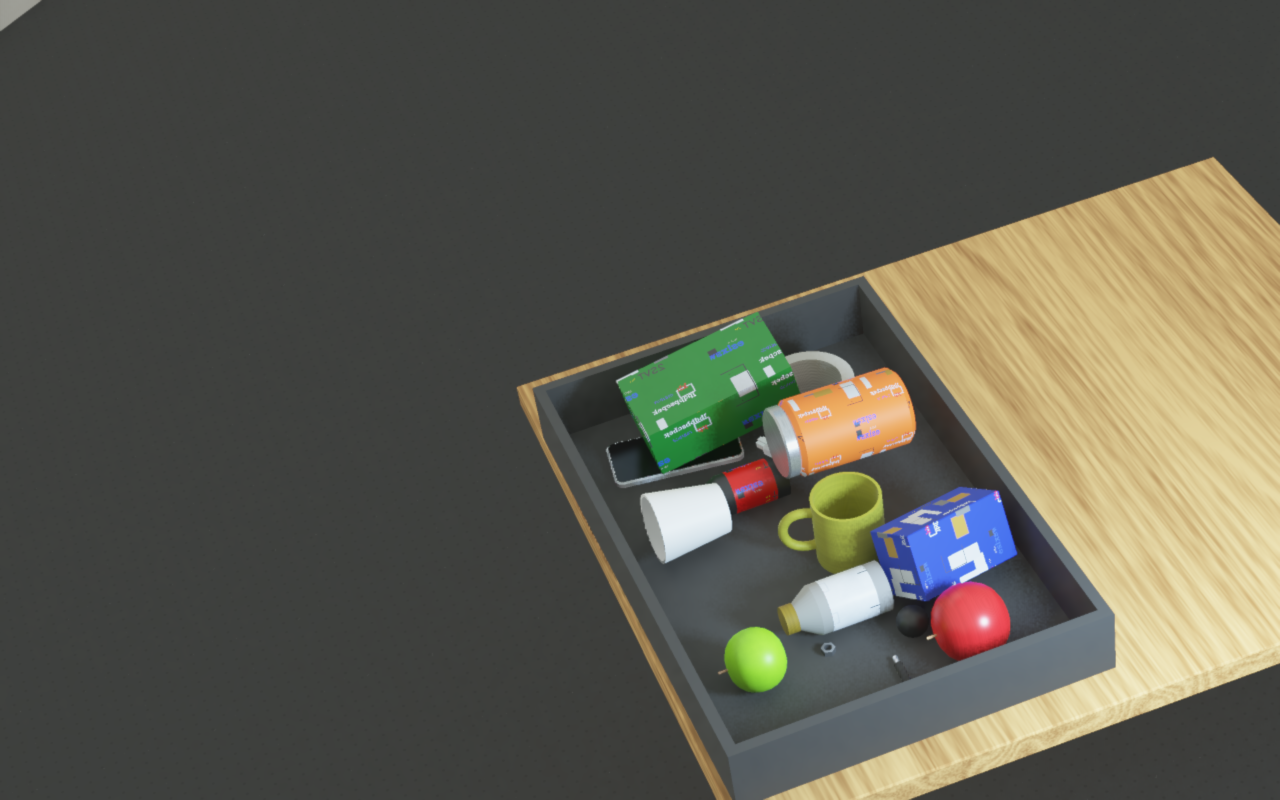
1. Estimate how far from the lens the ball located at (912,621) is.
~2.53 m
2. Estimate the camera's range to the box located at (944,543).
~2.53 m
3. So how far away from us is the bottle located at (838,601) in this picture?
~2.54 m
4. I need to know which of pixel (853,555) and pixel (63,555) is farther from the camera.
pixel (63,555)
5. pixel (864,487) or pixel (788,122) nearer to camera
pixel (864,487)
6. Work out how far pixel (755,243) is from the camera's viewpoint.
~4.30 m
7. Which sits in front relative to the camera, pixel (924,542) or pixel (1114,43)?
pixel (924,542)
8. Straight-line distance, the ball located at (912,621) to the bottle located at (838,601)?
~0.08 m
